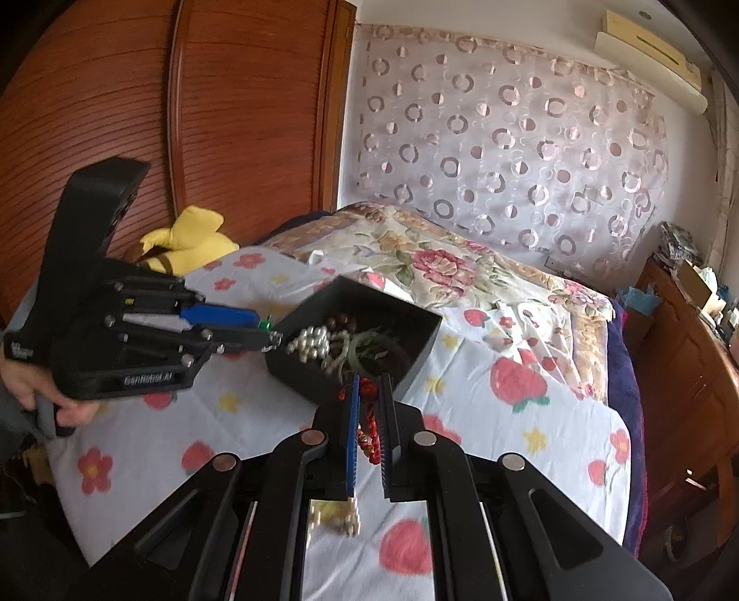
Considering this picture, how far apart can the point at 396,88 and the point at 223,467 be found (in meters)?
2.25

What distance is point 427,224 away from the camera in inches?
52.67

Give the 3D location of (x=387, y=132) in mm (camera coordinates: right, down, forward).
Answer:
(143, -1331, 1811)

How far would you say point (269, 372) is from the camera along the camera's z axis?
269mm

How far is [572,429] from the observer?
235 millimetres

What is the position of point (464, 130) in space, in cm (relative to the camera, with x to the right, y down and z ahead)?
(64.2, -121.1, 154.5)

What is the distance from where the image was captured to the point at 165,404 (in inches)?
8.70

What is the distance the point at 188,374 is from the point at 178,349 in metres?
0.02

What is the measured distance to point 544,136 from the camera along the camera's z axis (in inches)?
50.65

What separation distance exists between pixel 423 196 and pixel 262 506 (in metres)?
2.15

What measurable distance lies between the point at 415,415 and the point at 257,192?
111.3 centimetres

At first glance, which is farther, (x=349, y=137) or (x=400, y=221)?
(x=349, y=137)

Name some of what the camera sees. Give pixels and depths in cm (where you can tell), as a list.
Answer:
- wooden wardrobe (222,120): 68.5 cm
- red beaded cord bracelet (370,439)

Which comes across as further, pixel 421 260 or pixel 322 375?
pixel 421 260

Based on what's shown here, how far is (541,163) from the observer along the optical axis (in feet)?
4.59

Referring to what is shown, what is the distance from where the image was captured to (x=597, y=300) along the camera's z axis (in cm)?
93.8

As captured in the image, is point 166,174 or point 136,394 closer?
point 136,394

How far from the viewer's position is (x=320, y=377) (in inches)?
8.56
